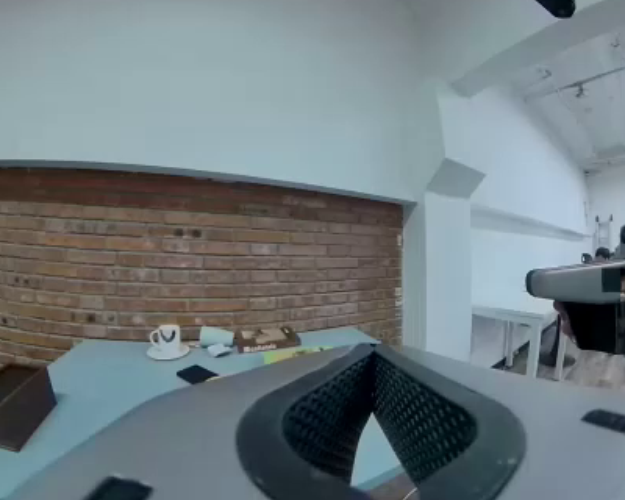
Work out whether the spot at pixel [586, 182] or the spot at pixel [577, 194] is the more distant one. Reply in plain English.
For the spot at pixel [586, 182] versus the spot at pixel [577, 194], the deeper object is the spot at pixel [586, 182].

Give the depth of the spot at pixel [357, 285] relative to the camera. Round it. Reply in plain English.
The spot at pixel [357, 285] appears at a camera distance of 1.2 metres.

which one closer to camera, the spot at pixel [410, 117] or the spot at pixel [175, 91]? Reply in plain English.
For the spot at pixel [410, 117] versus the spot at pixel [175, 91], closer to the camera is the spot at pixel [175, 91].

